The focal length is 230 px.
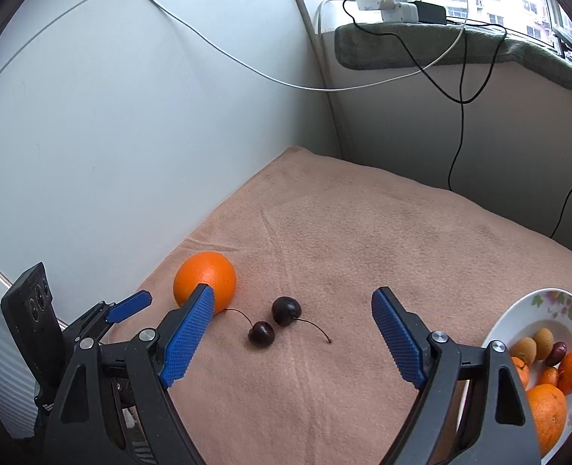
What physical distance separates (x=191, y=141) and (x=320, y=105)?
0.890 feet

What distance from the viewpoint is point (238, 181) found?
353 mm

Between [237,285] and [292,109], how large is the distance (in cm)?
30.6

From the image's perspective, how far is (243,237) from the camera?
0.969ft

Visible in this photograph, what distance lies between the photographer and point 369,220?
24.6cm

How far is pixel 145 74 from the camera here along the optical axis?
18.6 centimetres

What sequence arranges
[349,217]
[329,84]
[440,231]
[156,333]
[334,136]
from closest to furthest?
[156,333] → [440,231] → [349,217] → [329,84] → [334,136]

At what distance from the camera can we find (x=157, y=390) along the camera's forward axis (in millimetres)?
47

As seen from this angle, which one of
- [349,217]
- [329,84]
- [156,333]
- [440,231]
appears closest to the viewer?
[156,333]

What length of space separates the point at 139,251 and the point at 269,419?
0.257m

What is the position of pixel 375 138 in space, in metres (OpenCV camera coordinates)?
(0.175, -0.184, 0.406)

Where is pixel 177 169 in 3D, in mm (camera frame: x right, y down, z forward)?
(-143, -82, 273)

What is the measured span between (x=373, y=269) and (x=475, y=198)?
0.944 feet

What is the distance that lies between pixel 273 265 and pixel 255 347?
91mm

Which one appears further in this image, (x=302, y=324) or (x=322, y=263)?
(x=322, y=263)

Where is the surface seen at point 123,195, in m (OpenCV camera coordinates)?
(-0.198, -0.044, 0.230)

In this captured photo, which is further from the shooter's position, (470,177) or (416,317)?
(470,177)

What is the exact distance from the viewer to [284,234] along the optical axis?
276 mm

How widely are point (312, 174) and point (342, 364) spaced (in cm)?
25.4

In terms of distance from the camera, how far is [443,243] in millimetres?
194

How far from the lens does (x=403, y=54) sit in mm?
234

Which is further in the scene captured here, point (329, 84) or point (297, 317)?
point (329, 84)

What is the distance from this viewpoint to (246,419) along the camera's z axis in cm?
15.1
